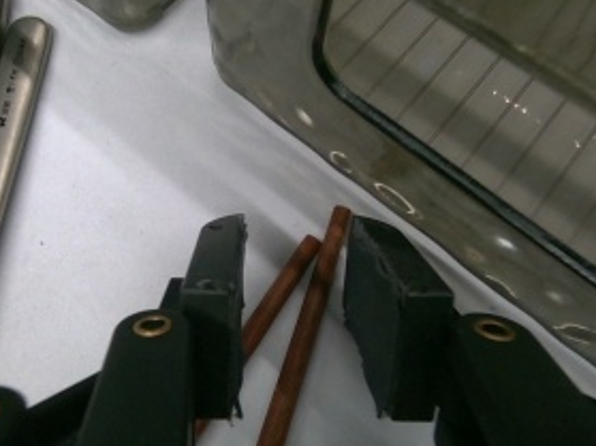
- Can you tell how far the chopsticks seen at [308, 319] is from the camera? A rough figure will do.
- I'd say 4 inches.
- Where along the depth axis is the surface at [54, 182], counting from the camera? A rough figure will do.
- Roughly 5 inches from the viewpoint.
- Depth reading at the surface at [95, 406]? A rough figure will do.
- About 2 inches.
